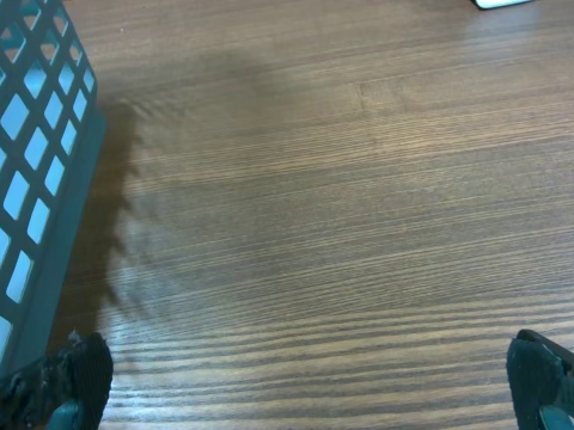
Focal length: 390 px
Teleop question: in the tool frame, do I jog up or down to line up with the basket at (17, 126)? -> up
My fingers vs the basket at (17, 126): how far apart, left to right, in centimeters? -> 16.2cm to the left
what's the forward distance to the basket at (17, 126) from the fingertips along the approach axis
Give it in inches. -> 5.5in
